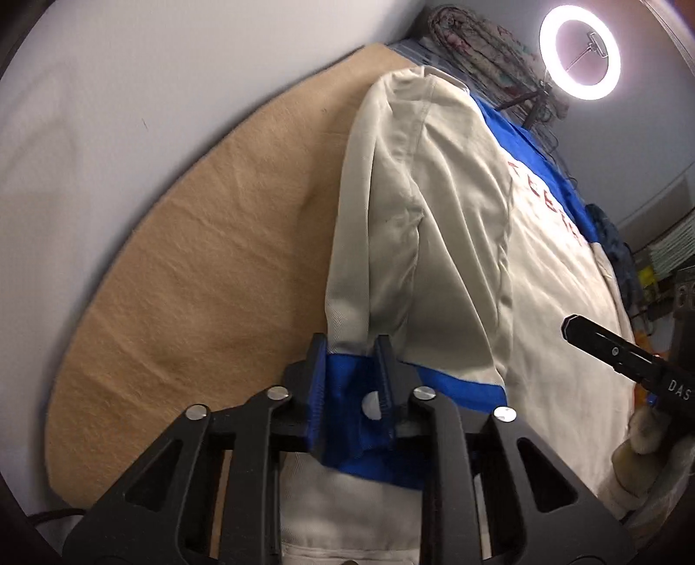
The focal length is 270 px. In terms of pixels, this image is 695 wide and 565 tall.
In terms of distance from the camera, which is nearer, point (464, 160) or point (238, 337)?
point (238, 337)

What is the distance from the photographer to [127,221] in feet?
0.369

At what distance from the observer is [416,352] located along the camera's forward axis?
5.24 inches

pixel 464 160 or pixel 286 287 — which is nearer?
pixel 286 287

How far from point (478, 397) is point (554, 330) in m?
0.166

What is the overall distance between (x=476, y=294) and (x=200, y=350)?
14.4 cm

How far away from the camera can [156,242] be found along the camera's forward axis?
11.1cm

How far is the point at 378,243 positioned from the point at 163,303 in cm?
11.2

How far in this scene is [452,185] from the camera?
0.159 meters

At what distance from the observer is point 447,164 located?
17.3cm

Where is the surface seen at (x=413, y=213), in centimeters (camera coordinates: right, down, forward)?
(3.5, -3.3, 13.7)

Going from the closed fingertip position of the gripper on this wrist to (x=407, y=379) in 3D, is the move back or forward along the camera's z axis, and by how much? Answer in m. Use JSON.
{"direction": "back", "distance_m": 0.046}

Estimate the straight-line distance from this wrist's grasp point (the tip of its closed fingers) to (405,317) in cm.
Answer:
3.2

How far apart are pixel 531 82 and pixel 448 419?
1232 millimetres

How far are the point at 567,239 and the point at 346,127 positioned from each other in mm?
395

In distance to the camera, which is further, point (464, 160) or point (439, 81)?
point (439, 81)

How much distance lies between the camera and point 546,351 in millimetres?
187

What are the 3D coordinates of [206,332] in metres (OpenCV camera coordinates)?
(-0.064, 0.026, 0.107)

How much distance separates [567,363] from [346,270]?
250 millimetres

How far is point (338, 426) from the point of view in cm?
9.7

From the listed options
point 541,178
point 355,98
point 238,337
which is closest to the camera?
point 238,337

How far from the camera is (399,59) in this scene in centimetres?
36.4

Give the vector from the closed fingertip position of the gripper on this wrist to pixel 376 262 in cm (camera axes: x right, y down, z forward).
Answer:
(1.4, -4.2, 0.2)

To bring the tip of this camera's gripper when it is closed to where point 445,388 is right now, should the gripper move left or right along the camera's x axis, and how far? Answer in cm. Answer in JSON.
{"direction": "right", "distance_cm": 4.7}

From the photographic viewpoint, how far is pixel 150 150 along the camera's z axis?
10.4 cm

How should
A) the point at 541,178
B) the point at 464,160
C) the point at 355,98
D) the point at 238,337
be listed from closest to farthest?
the point at 238,337 → the point at 464,160 → the point at 355,98 → the point at 541,178

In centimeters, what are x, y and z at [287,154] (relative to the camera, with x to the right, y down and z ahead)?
(-4.2, -8.4, 16.7)
